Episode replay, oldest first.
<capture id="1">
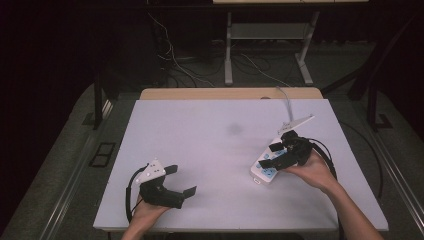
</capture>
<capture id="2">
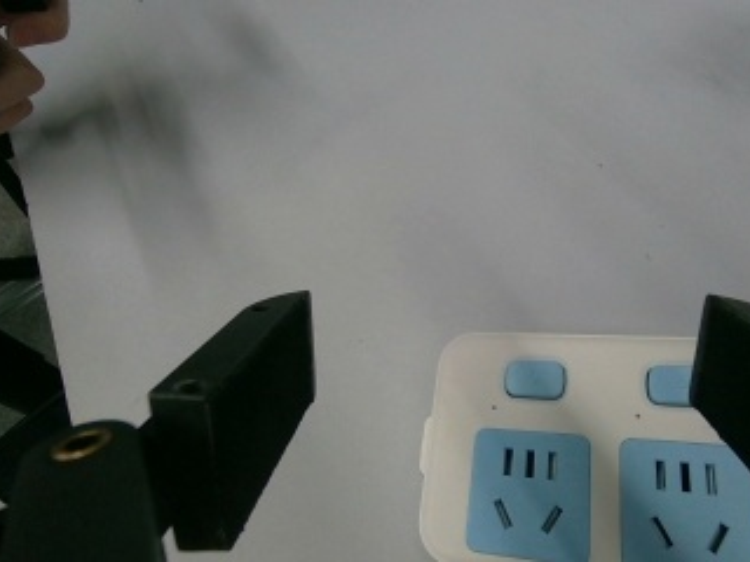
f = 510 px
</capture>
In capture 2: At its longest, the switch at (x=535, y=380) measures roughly two centimetres.
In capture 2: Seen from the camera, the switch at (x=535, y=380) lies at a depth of sixteen centimetres.
